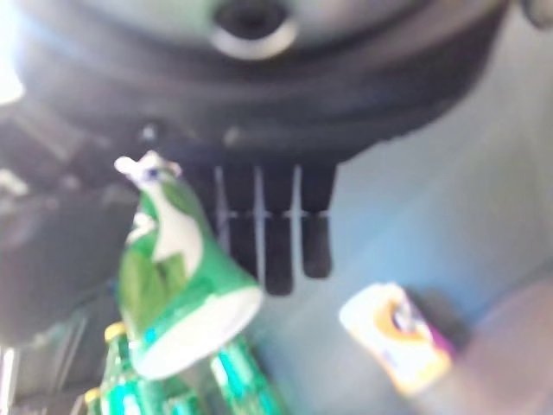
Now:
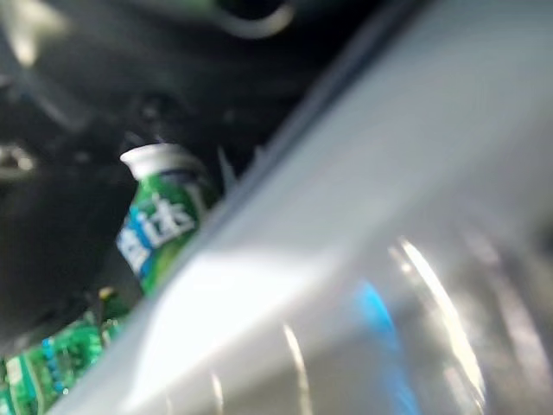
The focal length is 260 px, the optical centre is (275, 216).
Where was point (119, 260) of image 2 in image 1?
on the gripper
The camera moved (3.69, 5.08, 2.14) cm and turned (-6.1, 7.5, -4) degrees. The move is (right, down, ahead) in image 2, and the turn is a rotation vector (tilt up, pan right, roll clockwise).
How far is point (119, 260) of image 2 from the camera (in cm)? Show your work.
In image 1: it moves with the camera, so can't triangulate
Depth by eye: about 7.1 cm
